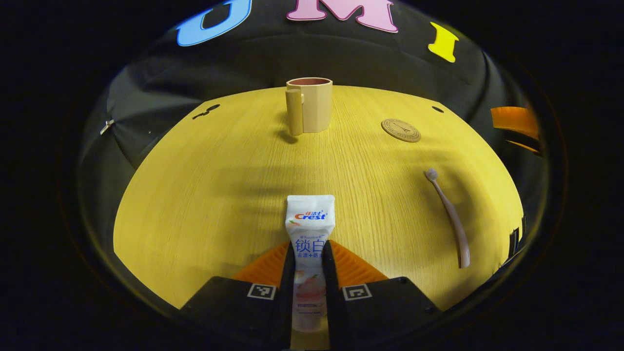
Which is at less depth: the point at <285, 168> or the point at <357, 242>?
the point at <357, 242>
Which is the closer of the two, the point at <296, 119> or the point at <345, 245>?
the point at <345, 245>
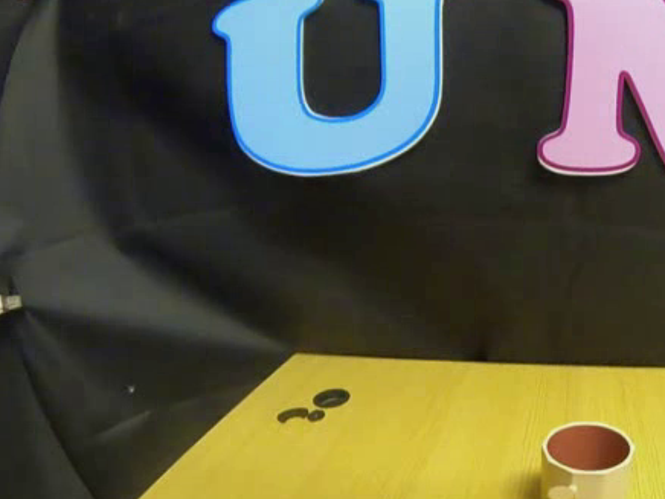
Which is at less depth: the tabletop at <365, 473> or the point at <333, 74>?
the tabletop at <365, 473>
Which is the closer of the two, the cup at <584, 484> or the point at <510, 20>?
the cup at <584, 484>
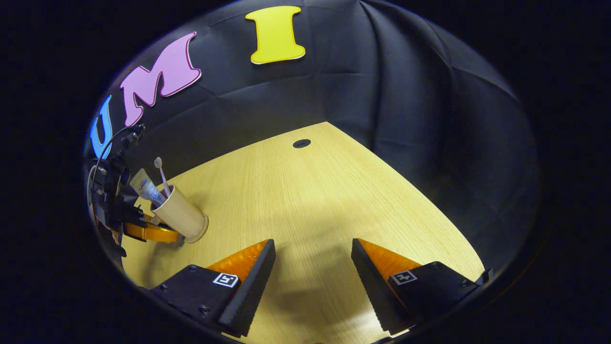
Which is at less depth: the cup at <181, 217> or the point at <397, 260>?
the point at <397, 260>
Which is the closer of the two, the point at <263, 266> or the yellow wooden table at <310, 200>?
the point at <263, 266>
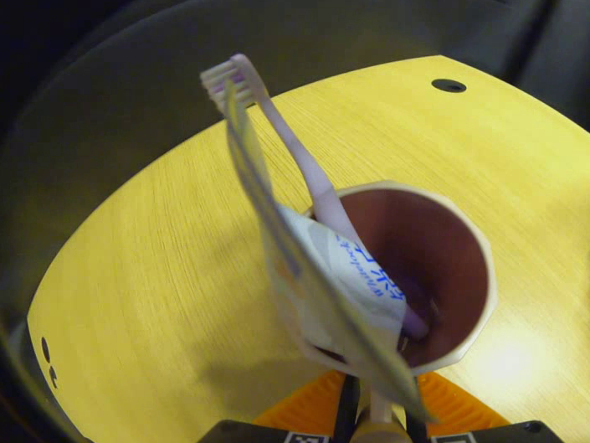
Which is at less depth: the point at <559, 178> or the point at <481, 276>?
the point at <481, 276>
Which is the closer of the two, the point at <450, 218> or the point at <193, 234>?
the point at <450, 218>
